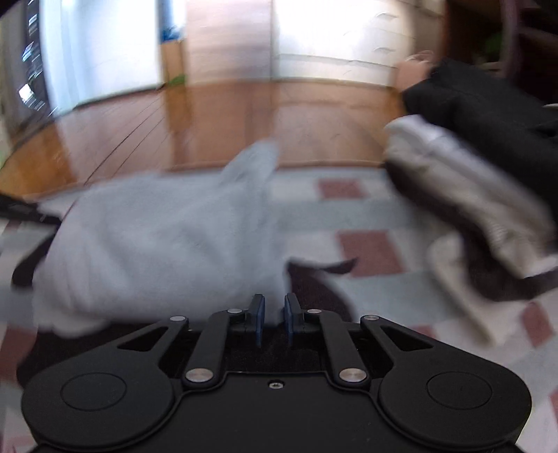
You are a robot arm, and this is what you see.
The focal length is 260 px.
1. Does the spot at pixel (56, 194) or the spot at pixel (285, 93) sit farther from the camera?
The spot at pixel (285, 93).
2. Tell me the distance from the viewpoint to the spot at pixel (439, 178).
About 21.3 centimeters.
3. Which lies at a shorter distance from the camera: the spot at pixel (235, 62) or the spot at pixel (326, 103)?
The spot at pixel (326, 103).
